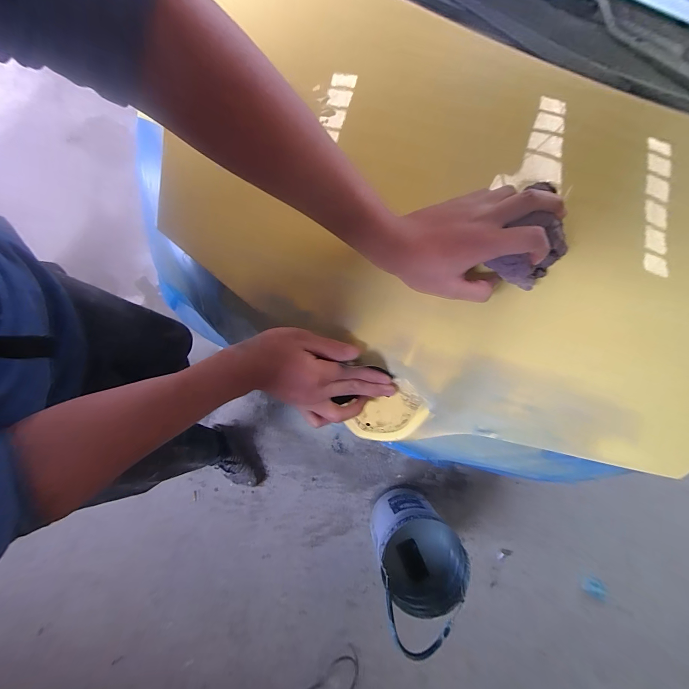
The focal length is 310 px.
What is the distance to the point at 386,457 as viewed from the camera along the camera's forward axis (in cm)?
127.7

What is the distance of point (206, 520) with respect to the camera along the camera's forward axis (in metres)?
1.26

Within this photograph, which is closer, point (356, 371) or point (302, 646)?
point (356, 371)

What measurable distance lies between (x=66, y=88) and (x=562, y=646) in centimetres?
332.7

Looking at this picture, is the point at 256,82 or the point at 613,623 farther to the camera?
the point at 613,623

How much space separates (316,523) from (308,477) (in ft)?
0.59

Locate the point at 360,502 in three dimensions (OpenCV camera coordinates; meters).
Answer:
(0.067, 0.644, 1.254)

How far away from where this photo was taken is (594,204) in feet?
1.63

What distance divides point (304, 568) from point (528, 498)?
0.97m

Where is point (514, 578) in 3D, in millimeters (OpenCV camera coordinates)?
(659, 905, 1198)

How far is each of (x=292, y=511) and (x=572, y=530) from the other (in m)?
1.16

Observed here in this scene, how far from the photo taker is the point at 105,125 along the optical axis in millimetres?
1583

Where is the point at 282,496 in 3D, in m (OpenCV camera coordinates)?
(-0.252, 0.626, 1.265)

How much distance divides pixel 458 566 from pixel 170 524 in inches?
43.85

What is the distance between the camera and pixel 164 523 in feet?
4.18

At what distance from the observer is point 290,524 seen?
1247 mm

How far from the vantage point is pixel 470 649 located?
3.933 ft

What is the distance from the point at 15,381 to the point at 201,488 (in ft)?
3.60

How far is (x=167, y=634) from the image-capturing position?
3.882 feet

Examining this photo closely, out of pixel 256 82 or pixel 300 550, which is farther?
pixel 300 550

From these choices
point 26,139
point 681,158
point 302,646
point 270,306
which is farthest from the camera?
point 26,139

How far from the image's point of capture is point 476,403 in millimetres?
365

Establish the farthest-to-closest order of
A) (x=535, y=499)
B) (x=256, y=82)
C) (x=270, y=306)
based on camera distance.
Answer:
(x=535, y=499) > (x=270, y=306) > (x=256, y=82)
